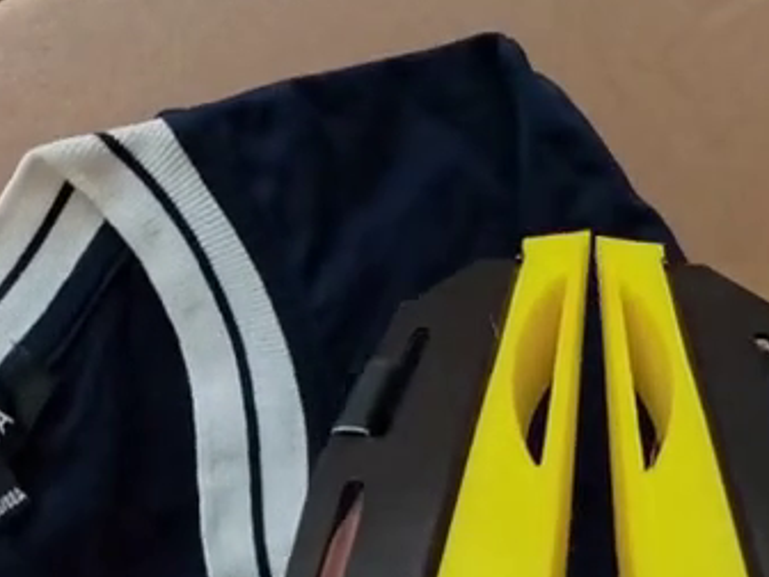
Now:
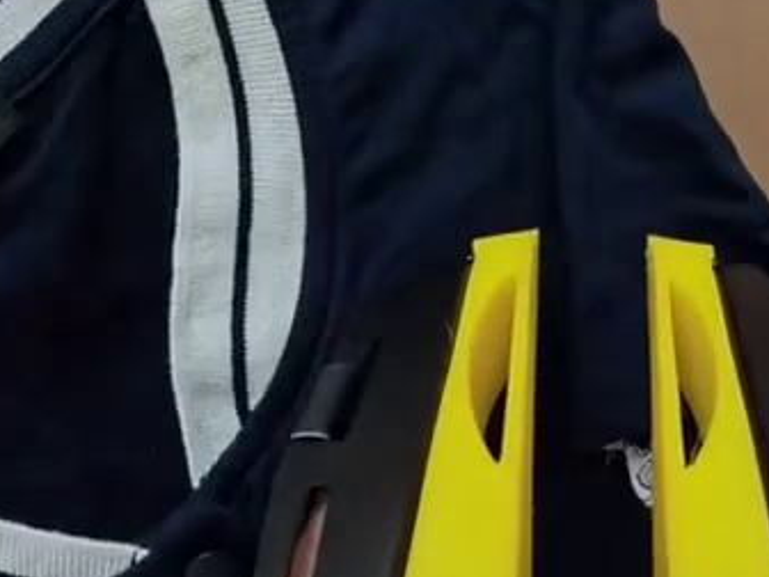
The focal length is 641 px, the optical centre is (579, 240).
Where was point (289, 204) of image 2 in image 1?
[291, 426]
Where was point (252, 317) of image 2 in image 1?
[270, 523]
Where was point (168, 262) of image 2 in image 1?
[194, 484]
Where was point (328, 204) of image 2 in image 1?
[324, 424]
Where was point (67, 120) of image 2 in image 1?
[94, 377]
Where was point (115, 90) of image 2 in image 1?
[130, 346]
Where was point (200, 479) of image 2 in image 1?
out of view
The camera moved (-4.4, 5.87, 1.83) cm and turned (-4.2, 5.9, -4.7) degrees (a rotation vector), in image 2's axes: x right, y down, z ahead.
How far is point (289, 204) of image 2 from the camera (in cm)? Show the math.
Same point in image 1: (291, 426)
Lens distortion: too large to triangulate
Estimated depth: about 20.5 cm
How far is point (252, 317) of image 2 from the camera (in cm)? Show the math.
Same point in image 1: (270, 523)
Lens distortion: too large to triangulate
Estimated depth: about 19.5 cm
